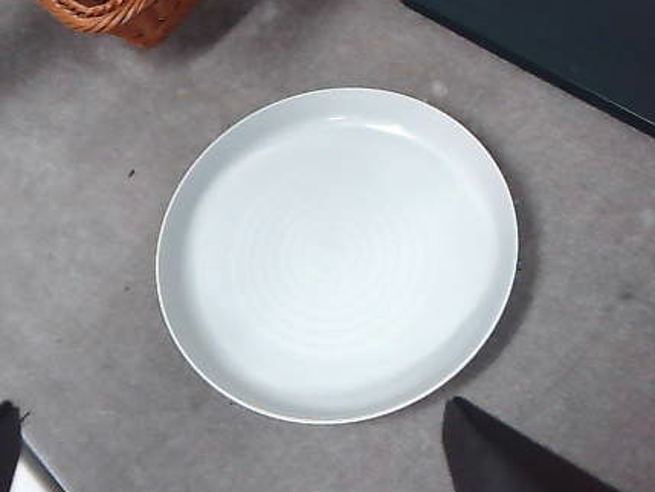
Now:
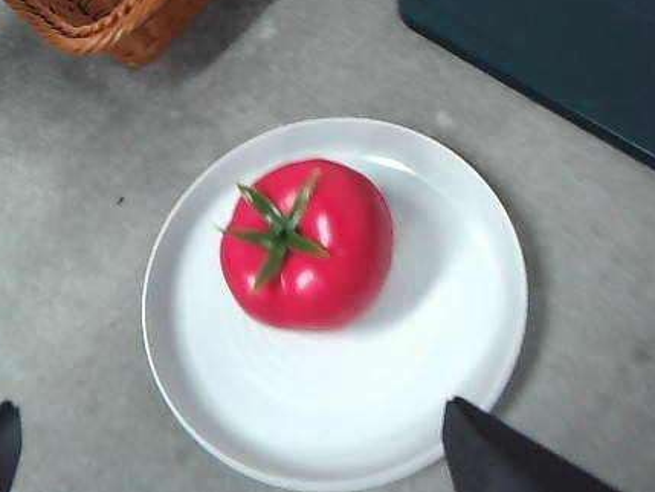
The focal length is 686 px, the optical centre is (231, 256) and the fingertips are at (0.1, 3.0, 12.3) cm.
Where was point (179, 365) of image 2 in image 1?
[192, 322]
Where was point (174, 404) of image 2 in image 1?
[189, 355]
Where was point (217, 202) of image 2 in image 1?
[223, 171]
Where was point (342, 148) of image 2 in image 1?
[342, 117]
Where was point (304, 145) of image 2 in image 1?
[306, 115]
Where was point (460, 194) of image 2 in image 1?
[455, 156]
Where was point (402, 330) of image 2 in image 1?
[400, 283]
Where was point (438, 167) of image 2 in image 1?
[435, 131]
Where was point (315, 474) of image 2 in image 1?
[322, 413]
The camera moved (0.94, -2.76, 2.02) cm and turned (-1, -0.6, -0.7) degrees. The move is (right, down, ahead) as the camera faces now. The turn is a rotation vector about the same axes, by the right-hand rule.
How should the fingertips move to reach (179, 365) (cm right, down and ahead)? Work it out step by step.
In image 1: (192, 322)
Lens distortion: small
With the camera's turn undone = (192, 322) rotated by (1, 0.6, 0.7) degrees = (199, 309)
Disparity in y = 309 − 365 = -56 px
Pixels from centre = 309 − 256 = 53 px
Depth = (focal length × move down − pixels from centre × move ahead) / disparity = (686 × (-2.76) − 53 × 2.02) / (-56) = (-1893.36 − 107.06) / (-56) = -2000.42 / (-56) = 35.7 cm
Right of the camera = (x − centre x) × depth / focal length = (179 − 231) × 35.7 / 686 = -2.7 cm
Down from the camera = (y − centre y) × depth / focal length = (365 − 256) × 35.7 / 686 = 5.7 cm
From the fingertips = (right, down, depth) − fingertips = (-2.7, 5.7, 35.7) − (0.1, 3.0, 12.3) = (-2.8, 2.7, 23.4) cm
Would closing now pinch that exact spot? no
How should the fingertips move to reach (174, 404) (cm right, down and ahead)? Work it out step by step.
In image 1: (189, 355)
Lens distortion: small
With the camera's turn undone = (189, 355) rotated by (1, 0.6, 0.7) degrees = (195, 342)
Disparity in y = 342 − 404 = -62 px
Pixels from centre = 342 − 256 = 86 px
Depth = (focal length × move down − pixels from centre × move ahead) / disparity = (686 × (-2.76) − 86 × 2.02) / (-62) = (-1893.36 − 173.72) / (-62) = -2067.08 / (-62) = 33.3 cm
Right of the camera = (x − centre x) × depth / focal length = (174 − 231) × 33.3 / 686 = -2.8 cm
Down from the camera = (y − centre y) × depth / focal length = (404 − 256) × 33.3 / 686 = 7.2 cm
From the fingertips = (right, down, depth) − fingertips = (-2.8, 7.2, 33.3) − (0.1, 3.0, 12.3) = (-2.9, 4.2, 21.0) cm
Would closing now pinch that exact spot? no
